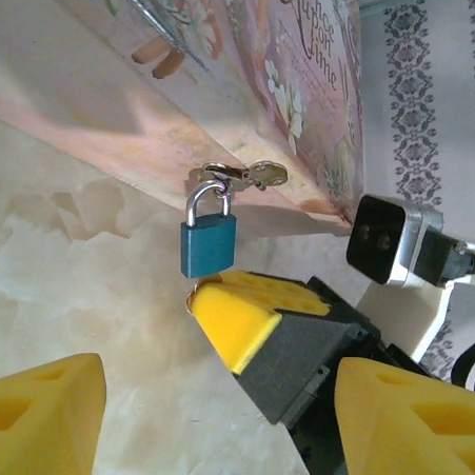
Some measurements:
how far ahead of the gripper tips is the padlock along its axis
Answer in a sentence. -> Counting only the direction the gripper points, the padlock is ahead of the jaw tips by 8.5 cm.
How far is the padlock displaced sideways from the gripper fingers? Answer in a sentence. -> The sideways correction needed to align the end effector with the padlock is 0.5 cm to the left.
